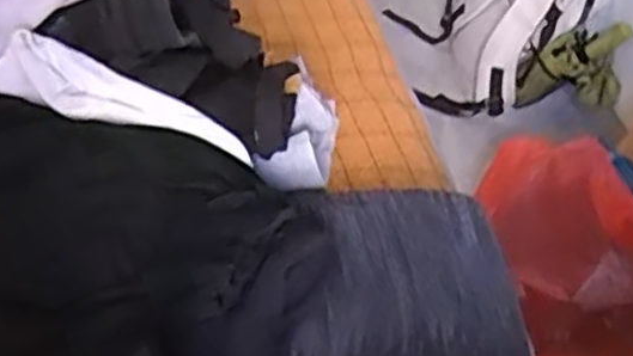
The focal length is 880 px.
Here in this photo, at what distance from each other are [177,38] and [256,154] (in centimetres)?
11.8

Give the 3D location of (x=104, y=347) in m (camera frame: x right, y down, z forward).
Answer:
(-0.135, 0.107, 0.561)

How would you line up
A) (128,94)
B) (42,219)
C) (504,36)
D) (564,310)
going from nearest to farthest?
(42,219) → (128,94) → (564,310) → (504,36)

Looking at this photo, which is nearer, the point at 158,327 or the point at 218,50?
the point at 158,327

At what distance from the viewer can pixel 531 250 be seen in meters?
1.23

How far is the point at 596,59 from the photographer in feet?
5.34

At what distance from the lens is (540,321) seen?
1197mm

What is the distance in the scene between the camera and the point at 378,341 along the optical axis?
61.0 centimetres

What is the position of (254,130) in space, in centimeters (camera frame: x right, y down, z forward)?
(-5.2, -4.0, 73.5)

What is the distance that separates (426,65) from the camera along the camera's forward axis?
1911 mm

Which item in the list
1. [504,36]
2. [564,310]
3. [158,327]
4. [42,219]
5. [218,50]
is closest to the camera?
[158,327]

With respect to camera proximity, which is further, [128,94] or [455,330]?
[128,94]

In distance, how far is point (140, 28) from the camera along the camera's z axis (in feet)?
2.36

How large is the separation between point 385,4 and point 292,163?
136.4 centimetres

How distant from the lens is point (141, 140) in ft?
2.24

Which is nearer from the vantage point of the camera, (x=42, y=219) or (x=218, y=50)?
(x=42, y=219)

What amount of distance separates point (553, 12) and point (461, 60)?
0.28m

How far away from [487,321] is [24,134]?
37.6 centimetres

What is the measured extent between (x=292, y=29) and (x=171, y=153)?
1.174ft

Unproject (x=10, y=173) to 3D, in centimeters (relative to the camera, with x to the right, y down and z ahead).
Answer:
(-23.3, -0.3, 66.8)

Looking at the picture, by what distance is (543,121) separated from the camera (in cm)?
175.1

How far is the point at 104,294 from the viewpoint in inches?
22.61

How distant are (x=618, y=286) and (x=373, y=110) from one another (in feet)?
1.59
